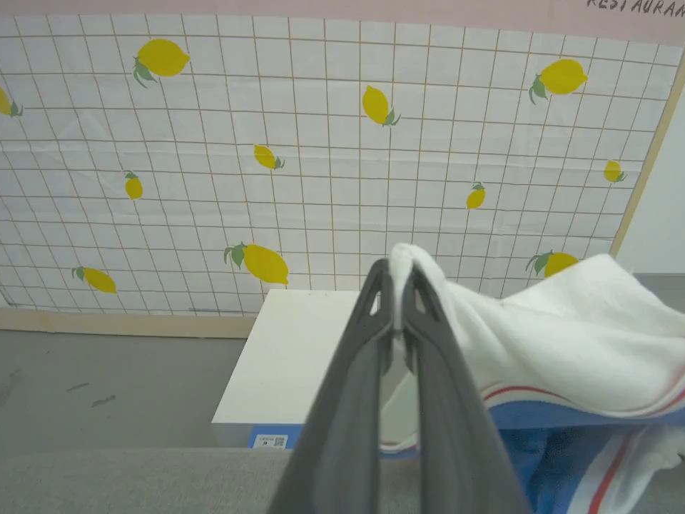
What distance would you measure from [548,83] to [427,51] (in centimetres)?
17.6

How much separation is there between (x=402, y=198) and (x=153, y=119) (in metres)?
0.38

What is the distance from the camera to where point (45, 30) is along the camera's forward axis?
47.2cm

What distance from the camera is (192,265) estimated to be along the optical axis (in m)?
0.66

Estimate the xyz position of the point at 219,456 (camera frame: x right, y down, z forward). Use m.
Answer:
(-0.077, 0.125, 0.231)

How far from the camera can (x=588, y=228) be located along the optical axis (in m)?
0.56

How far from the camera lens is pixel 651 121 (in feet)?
1.50

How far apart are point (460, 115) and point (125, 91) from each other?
472mm

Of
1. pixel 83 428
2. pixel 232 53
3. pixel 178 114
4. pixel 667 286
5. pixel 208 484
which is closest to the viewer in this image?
pixel 208 484

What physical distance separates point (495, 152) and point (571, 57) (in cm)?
15.6

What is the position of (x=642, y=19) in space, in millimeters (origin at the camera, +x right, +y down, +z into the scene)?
(393, -314, 396)

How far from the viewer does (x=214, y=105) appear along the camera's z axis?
0.51 m

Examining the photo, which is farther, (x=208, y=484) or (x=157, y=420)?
(x=157, y=420)

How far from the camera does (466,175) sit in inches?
20.81

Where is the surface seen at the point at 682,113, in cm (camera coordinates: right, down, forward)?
(64.2, -27.1, 57.1)

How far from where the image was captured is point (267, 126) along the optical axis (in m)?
0.52

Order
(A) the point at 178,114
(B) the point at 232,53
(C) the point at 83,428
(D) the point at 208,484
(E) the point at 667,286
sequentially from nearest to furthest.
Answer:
1. (D) the point at 208,484
2. (B) the point at 232,53
3. (A) the point at 178,114
4. (C) the point at 83,428
5. (E) the point at 667,286

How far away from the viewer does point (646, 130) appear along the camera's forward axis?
1.528ft

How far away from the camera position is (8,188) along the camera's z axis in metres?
0.60

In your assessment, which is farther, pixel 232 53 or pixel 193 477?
pixel 232 53

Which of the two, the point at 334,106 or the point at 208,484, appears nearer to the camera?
the point at 208,484

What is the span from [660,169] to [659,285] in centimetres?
32.2

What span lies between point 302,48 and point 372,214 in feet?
0.84
